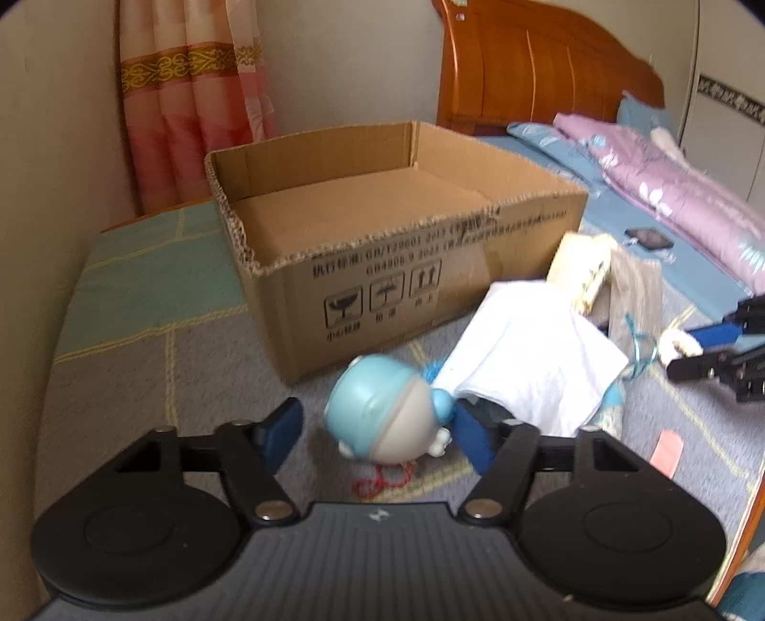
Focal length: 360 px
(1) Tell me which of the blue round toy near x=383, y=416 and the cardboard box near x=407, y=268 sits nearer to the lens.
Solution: The nearer one is the blue round toy.
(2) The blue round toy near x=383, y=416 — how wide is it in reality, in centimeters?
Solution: I'd estimate 5.0cm.
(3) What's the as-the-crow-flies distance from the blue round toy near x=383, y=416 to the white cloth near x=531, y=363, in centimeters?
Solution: About 7.1cm apart.
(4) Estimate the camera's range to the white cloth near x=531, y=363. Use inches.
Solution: Roughly 5.9in from the viewpoint.
